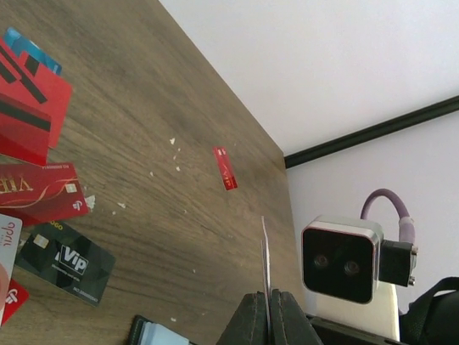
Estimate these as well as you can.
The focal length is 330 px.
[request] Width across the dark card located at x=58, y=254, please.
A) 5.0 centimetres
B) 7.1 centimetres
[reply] A)
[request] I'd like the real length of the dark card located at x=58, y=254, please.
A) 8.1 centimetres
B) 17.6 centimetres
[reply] A)
